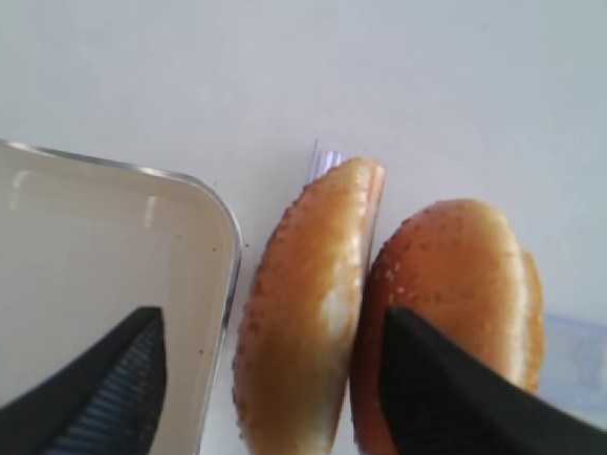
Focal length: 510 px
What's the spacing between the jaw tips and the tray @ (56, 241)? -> I'd put it at 5.4 inches.
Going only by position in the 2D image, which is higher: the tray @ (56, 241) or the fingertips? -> The tray @ (56, 241) is higher in the 2D image.
